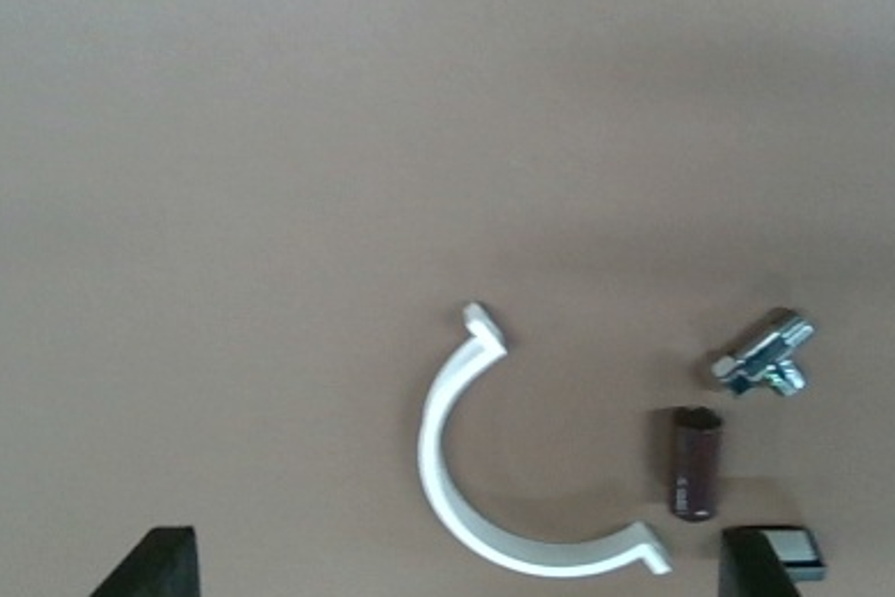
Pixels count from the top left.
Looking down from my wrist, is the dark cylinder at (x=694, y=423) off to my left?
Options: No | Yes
No
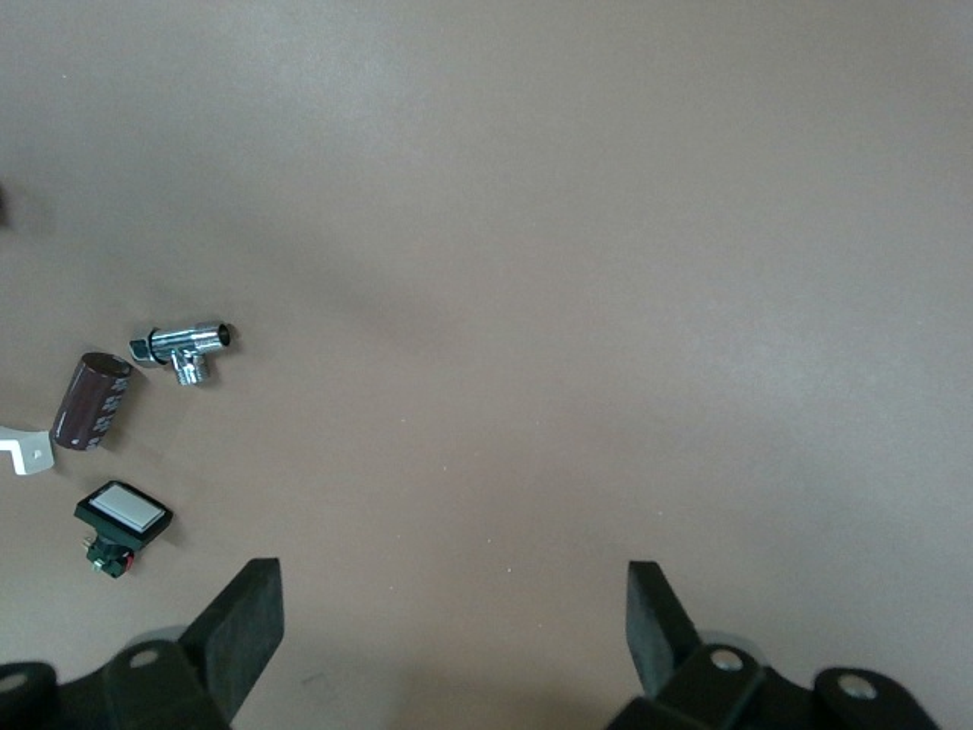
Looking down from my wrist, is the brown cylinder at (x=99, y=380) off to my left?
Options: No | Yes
Yes
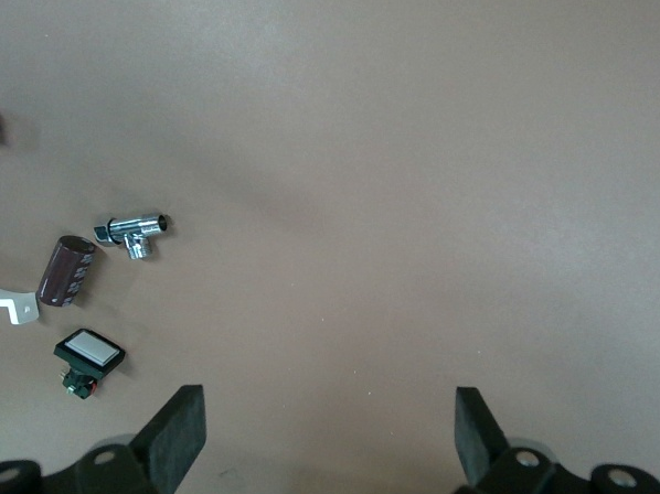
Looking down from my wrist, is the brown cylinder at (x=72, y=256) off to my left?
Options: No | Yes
Yes
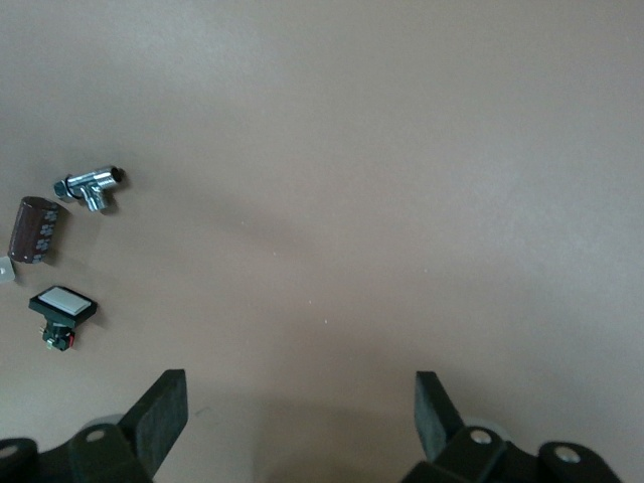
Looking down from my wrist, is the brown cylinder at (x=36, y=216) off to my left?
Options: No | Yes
Yes
